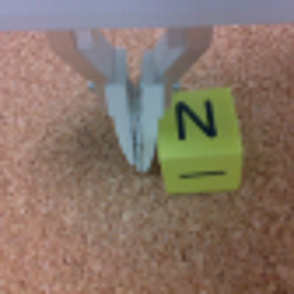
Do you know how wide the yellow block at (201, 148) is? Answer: Best guess: 3 centimeters.
